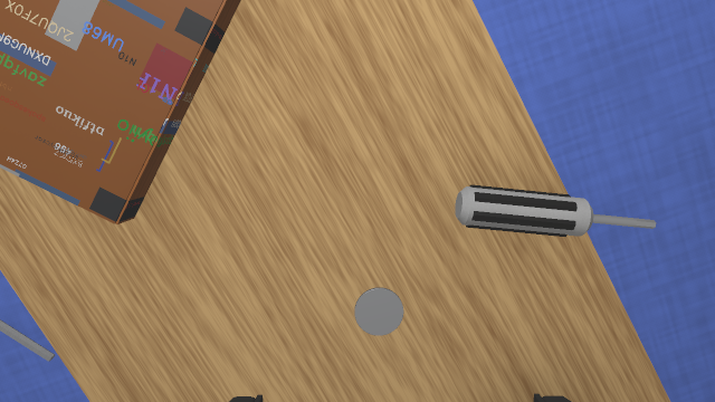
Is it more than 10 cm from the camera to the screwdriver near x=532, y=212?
Yes

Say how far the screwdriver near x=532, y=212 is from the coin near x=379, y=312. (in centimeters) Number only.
9

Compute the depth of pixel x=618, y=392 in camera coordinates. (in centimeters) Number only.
25

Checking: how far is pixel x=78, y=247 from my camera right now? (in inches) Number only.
9

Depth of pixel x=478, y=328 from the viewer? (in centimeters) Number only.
25

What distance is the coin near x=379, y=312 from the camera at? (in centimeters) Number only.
24

